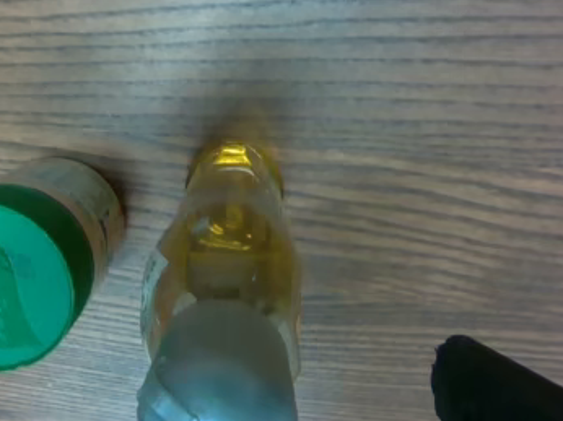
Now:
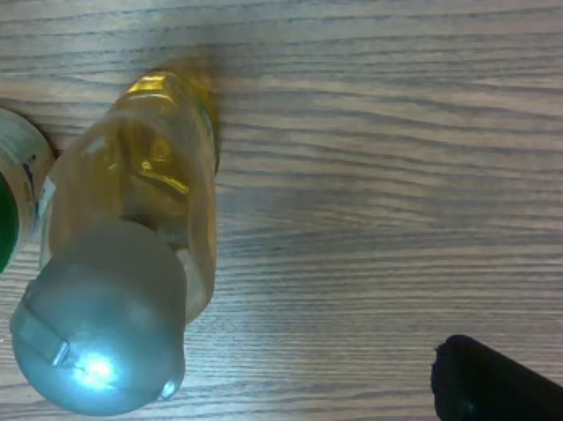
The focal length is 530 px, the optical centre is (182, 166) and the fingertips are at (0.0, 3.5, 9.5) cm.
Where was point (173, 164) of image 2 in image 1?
[270, 244]
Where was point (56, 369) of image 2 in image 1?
out of view
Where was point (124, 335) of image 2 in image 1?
[246, 414]
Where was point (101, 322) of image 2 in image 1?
[227, 401]
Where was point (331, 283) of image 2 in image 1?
[381, 356]
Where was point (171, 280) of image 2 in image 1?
[280, 361]
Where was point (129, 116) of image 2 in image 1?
[227, 193]
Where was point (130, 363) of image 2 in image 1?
out of view
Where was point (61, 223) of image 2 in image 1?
[170, 296]
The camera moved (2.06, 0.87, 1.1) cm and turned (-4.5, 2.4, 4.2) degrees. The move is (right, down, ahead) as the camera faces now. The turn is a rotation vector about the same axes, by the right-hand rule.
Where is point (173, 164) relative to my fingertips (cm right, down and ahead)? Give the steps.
In image 1: (270, 244)
Lens distortion: small
Without the rotation = (270, 244) rotated by (4.5, -2.4, -4.2) degrees = (251, 196)
Shift in x = 251 - 173 = 78 px
Pixels from centre = 251 - 182 = 69 px
Depth = (focal length · move right - pixels from centre · move ahead) / shift = (530 · 2.06 - 69 · 1.1) / 78 = (1091.8 - 75.9) / 78 = 1015.9 / 78 = 13.0 cm
Right of the camera = (x - centre x) · depth / focal length = (173 - 182) · 13.0 / 530 = -0.2 cm
Down from the camera = (y - centre y) · depth / focal length = (164 - 166) · 13.0 / 530 = 0.0 cm
From the fingertips = (right, down, depth) - fingertips = (-0.2, 0.0, 13.0) - (0.0, 3.5, 9.5) = (-0.2, -3.5, 3.5) cm
Is that point where the fingertips would close? no
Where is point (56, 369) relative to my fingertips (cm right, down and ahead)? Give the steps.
In image 1: out of view, so can't triangulate
Depth by eye ≈ 8.8 cm
Right of the camera = (x - centre x) · depth / focal length = (56 - 182) · 8.8 / 530 = -2.1 cm
Down from the camera = (y - centre y) · depth / focal length = (369 - 166) · 8.8 / 530 = 3.4 cm
From the fingertips = (right, down, depth) - fingertips = (-2.1, 3.4, 8.8) - (0.0, 3.5, 9.5) = (-2.1, -0.1, -0.7) cm
Is that point where the fingertips would close? maybe
